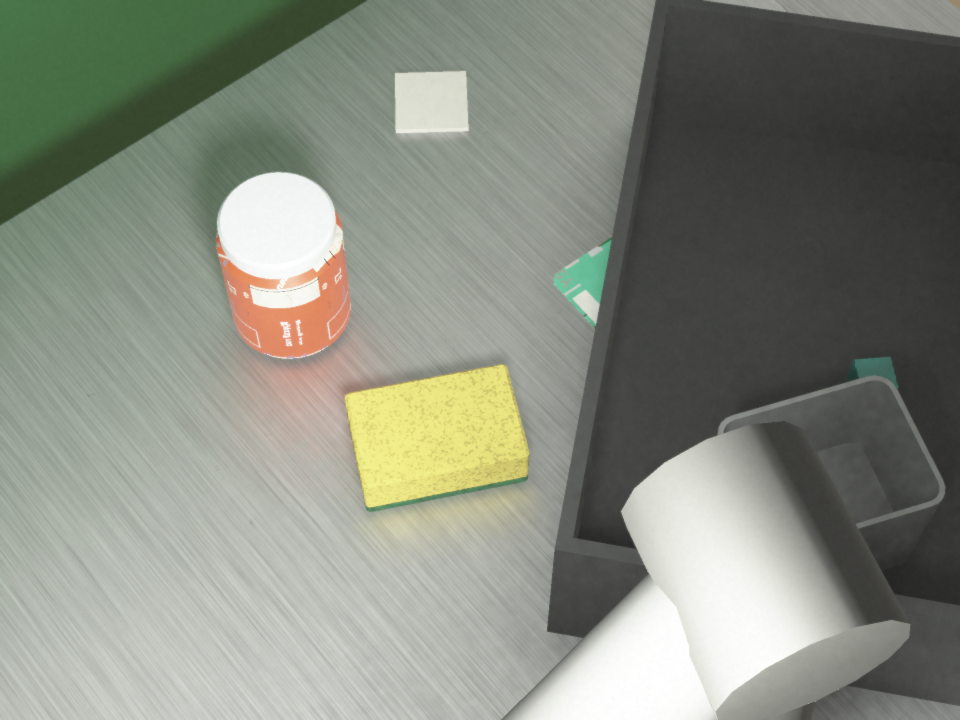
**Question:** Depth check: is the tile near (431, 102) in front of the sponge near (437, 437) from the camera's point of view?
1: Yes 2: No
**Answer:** 2: No

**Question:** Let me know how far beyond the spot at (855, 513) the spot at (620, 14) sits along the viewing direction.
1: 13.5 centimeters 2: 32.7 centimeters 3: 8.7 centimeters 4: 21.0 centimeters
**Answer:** 4: 21.0 centimeters

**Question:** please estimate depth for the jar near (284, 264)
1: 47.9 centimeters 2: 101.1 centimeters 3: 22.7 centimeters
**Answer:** 2: 101.1 centimeters

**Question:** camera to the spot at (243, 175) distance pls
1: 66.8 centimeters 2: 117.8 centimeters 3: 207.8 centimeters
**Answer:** 2: 117.8 centimeters

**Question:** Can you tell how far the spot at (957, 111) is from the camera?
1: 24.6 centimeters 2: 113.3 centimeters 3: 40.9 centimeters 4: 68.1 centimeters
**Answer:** 2: 113.3 centimeters

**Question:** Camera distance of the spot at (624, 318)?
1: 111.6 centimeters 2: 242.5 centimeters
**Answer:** 1: 111.6 centimeters

